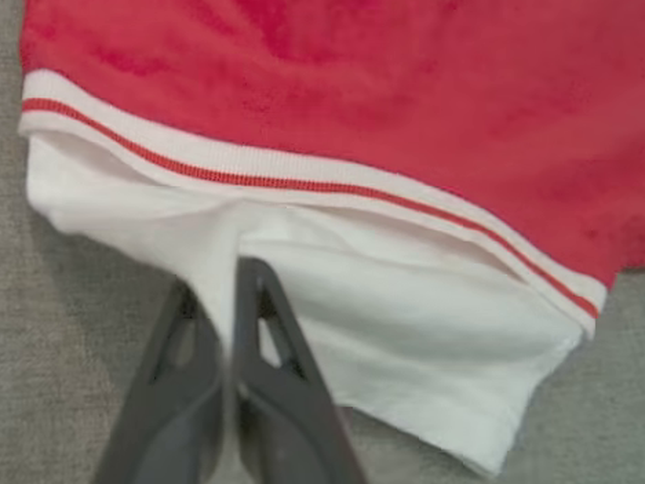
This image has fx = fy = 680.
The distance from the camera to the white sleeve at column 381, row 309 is 0.151 m.
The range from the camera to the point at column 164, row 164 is 0.161 m.
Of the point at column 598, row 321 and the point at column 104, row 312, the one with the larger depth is the point at column 598, row 321.
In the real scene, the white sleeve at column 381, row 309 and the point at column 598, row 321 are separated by 0.092 m, point to point.
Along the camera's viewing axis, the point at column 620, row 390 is 0.204 m out.
